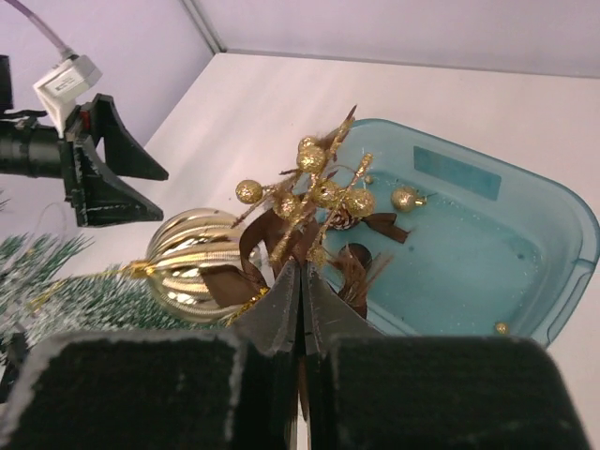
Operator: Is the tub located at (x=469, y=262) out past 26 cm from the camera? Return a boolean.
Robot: True
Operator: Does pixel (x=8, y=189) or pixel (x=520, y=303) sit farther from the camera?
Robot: Pixel (x=8, y=189)
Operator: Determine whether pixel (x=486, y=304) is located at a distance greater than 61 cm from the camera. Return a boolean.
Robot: False
